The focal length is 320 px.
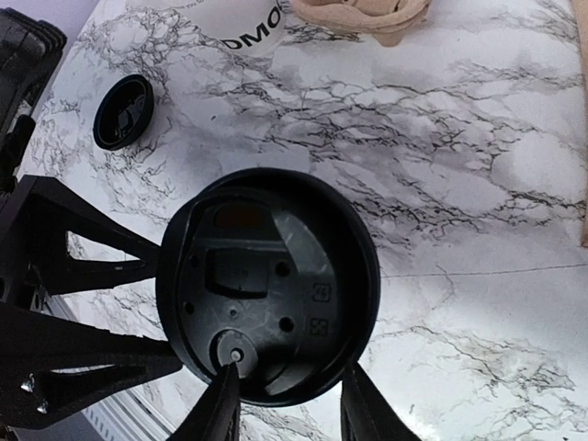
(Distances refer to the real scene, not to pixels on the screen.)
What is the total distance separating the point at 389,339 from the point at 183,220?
153 millimetres

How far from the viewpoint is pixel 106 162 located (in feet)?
1.074

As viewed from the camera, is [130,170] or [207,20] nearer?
[207,20]

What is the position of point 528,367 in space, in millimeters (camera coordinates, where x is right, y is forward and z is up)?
(159, 149, -98)

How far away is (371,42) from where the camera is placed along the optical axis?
0.221m

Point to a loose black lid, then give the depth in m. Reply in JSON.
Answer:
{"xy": [122, 110], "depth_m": 0.319}

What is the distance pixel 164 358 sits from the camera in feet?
0.350

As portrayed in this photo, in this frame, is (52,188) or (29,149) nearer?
(52,188)

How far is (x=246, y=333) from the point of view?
96mm

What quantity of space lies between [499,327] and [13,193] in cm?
27.7

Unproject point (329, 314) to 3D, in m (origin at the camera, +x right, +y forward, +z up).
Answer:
(0.012, 0.087, -0.028)

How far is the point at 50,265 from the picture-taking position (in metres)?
0.133

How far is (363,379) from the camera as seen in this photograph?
0.079 meters

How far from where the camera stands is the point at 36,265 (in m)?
0.129

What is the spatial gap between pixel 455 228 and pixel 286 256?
0.140 meters

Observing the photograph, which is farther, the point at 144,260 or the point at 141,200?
the point at 141,200

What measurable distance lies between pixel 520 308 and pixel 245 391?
0.575ft

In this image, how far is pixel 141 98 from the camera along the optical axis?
311 mm
